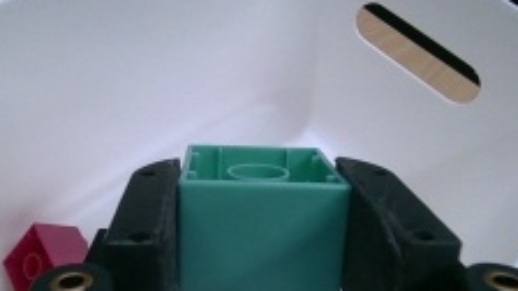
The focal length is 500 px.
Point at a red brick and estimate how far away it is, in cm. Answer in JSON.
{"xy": [42, 255], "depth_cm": 24.3}
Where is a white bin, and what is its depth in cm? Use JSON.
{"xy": [100, 45], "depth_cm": 22.6}
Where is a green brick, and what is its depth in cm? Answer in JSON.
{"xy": [262, 243], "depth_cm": 9.5}
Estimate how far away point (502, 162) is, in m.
0.266
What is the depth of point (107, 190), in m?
0.298
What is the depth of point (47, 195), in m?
0.268
